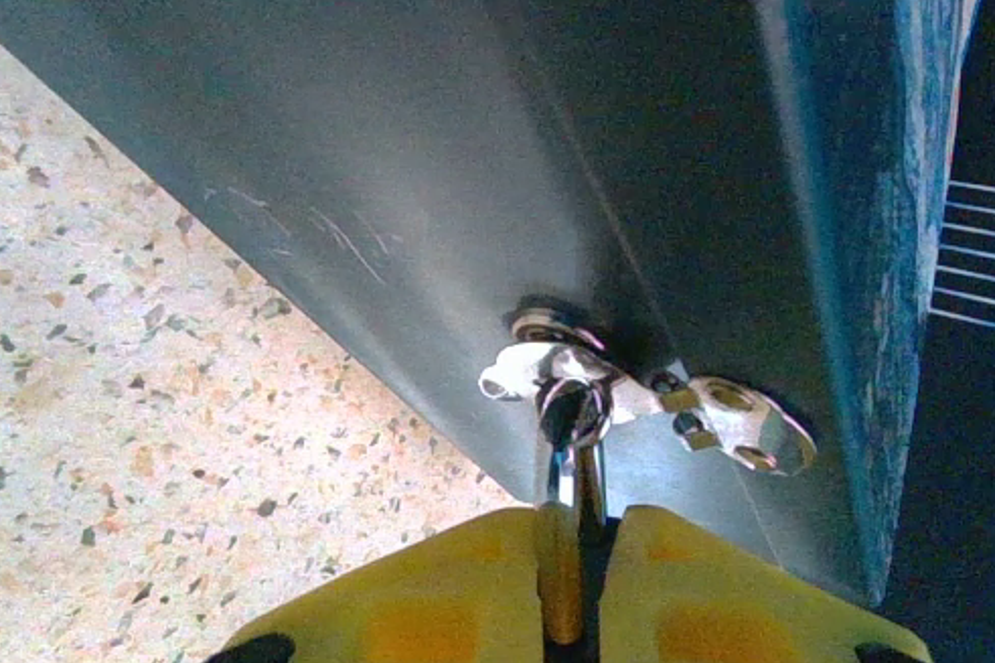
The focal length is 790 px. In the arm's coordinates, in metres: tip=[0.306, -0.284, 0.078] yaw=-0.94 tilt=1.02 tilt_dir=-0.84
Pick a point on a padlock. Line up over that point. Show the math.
Padlock: pixel (558, 560)
Going straight down, the gripper lands at: (226, 395)
Error right in the picture: about -0.013 m (as if seen from straight overhead; perspective puts the point's pixel right of the landing spot)
Error up in the picture: about 0.013 m (as if seen from straight overhead; perspective puts the point's pixel below the landing spot)
Picture right, in the arm's axes = (cos(yaw), sin(yaw)) = (cos(-0.94), sin(-0.94)) = (0.590, -0.808)
Picture up, in the arm's axes = (-sin(yaw), cos(yaw)) = (0.808, 0.590)
Move = error right * picture right + error up * picture up = -0.013 * (0.590, -0.808) + 0.013 * (0.808, 0.590) = (0.003, 0.018) m
Goal = tip + move = (0.306, -0.284) + (0.003, 0.018) = (0.309, -0.266) m
Distance to move = sqrt(0.003^2 + 0.018^2) = 0.018 m
Lined up before the move (within 0.02 m)? 0.018 < 0.02, so yes
